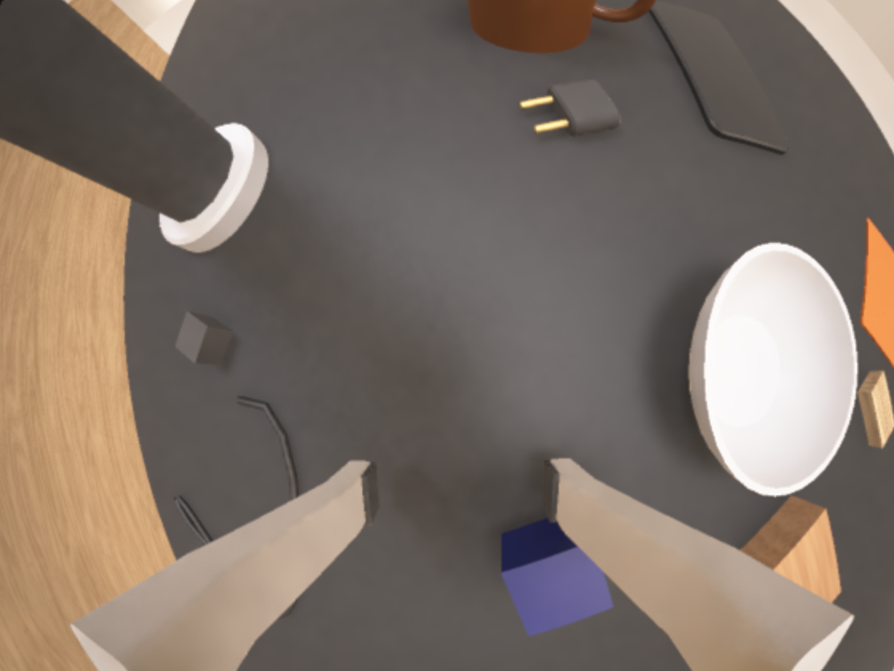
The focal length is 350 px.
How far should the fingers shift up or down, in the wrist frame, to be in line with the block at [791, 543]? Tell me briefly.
Around 46 millimetres down, I think.
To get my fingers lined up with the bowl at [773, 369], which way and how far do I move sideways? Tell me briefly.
It's 166 millimetres to the right.
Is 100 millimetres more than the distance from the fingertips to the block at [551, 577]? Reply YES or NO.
YES
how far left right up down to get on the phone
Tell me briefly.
Go 180 millimetres to the right and 239 millimetres up.
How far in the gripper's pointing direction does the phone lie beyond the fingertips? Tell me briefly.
Still 15 millimetres.
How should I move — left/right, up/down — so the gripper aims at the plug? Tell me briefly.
Just 62 millimetres to the right and 179 millimetres up.
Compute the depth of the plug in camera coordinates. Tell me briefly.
Looks like 149 millimetres.
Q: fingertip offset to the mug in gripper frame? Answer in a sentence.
It needs 48 millimetres to the right, 247 millimetres up and 4 millimetres back.
